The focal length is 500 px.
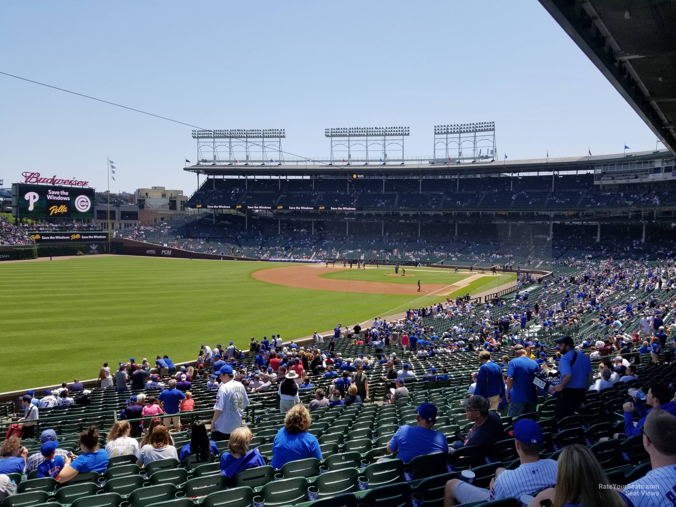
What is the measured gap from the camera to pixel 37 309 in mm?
28188

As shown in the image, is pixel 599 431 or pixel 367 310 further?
pixel 367 310

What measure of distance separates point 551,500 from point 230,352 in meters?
16.4

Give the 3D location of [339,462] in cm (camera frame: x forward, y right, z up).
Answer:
(548, 2, -229)

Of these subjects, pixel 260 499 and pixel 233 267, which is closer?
pixel 260 499

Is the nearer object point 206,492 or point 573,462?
point 573,462

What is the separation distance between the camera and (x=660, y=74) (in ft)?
29.1

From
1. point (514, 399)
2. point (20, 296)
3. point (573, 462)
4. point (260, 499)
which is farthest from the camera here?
point (20, 296)

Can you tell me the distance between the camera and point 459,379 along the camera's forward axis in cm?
1315

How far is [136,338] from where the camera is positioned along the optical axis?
22.5 metres

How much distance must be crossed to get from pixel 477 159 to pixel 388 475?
243ft

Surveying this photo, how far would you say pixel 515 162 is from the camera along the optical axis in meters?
69.3

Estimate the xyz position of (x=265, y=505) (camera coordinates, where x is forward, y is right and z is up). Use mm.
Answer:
(4414, -638, -2226)

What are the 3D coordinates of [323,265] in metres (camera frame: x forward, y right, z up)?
(63.62, -1.81, -1.56)

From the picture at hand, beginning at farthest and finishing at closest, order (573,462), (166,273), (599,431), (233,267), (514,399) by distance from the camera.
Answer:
(233,267), (166,273), (514,399), (599,431), (573,462)

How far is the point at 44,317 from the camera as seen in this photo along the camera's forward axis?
26.3 metres

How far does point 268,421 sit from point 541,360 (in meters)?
7.46

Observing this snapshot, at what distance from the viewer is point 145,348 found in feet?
68.8

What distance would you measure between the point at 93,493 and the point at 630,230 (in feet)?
221

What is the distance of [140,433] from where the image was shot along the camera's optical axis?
372 inches

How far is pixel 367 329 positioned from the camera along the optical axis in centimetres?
2389

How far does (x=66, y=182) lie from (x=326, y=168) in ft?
120

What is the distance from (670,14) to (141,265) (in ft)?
188
